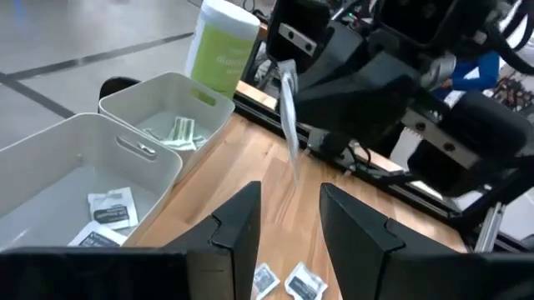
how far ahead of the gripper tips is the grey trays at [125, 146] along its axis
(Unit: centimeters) 22.9
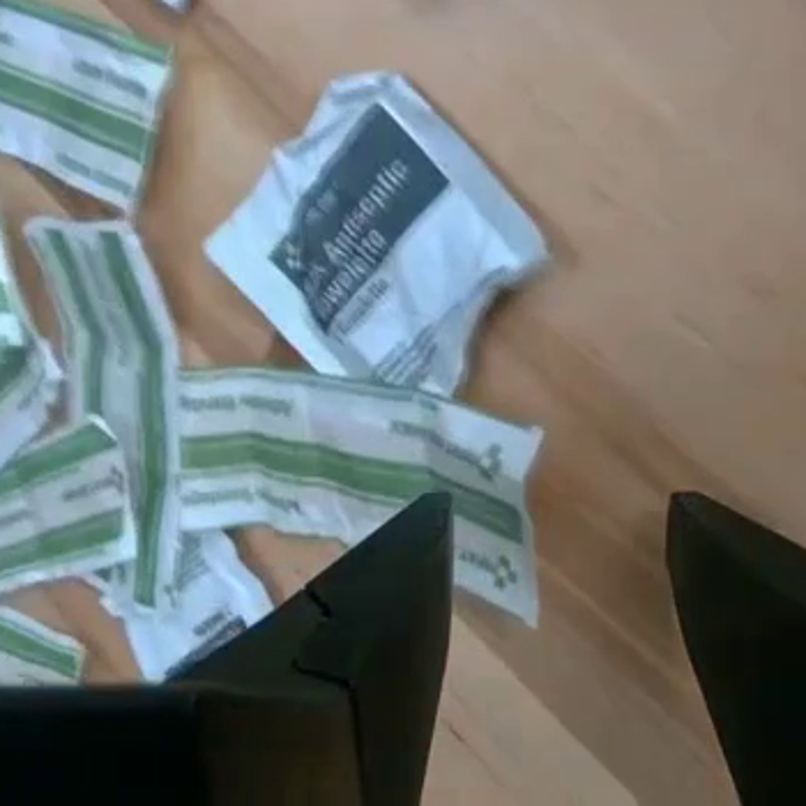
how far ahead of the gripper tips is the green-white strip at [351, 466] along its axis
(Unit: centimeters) 2.7
